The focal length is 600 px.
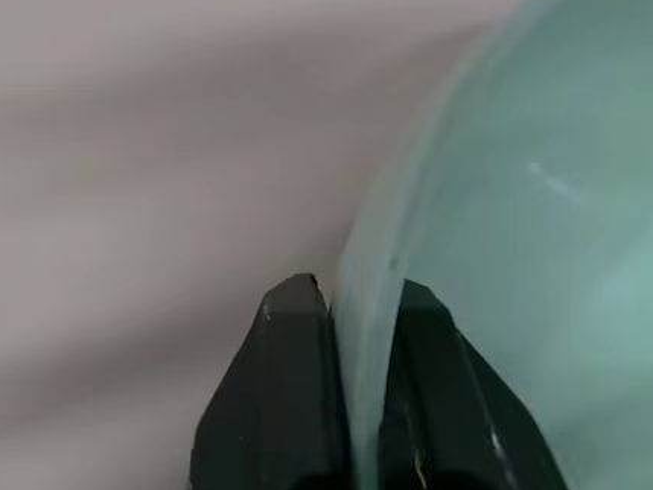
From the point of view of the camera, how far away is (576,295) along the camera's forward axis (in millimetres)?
130

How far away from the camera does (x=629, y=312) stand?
136 millimetres

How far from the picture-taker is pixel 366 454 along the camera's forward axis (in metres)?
0.06

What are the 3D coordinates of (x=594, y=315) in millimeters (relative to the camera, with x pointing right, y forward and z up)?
(57, 133, -15)

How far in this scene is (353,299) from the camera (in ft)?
0.24

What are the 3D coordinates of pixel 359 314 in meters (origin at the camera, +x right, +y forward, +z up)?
(0.004, 0.069, -0.008)

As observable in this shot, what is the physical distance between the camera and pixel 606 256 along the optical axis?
0.13m

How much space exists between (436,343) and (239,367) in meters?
0.02

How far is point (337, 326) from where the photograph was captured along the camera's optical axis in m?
0.07

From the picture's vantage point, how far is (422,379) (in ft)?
0.21

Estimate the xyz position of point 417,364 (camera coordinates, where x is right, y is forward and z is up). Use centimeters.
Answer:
(1.0, 6.7, -1.3)

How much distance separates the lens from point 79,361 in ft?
0.39

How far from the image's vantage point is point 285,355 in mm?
67
